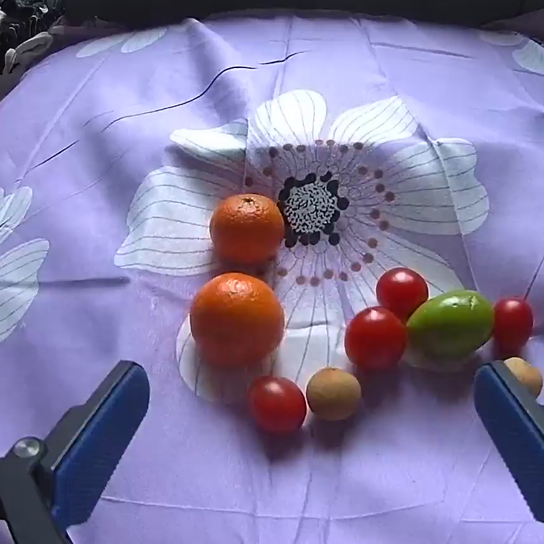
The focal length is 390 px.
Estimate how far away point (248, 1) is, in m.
0.470
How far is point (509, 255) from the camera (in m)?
0.212
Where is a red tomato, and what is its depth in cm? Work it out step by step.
Location: (376, 336)
Endpoints: (375, 306), (375, 369)
Size in pixels = 369 - 306 = 63 px
Actual size ~ 3.0 cm
Distance from the camera = focal length * actual size / size in pixels = 390 * 3.0 / 63 = 18.6 cm
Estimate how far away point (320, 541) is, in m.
0.127
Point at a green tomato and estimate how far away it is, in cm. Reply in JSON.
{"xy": [450, 324], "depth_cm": 17.9}
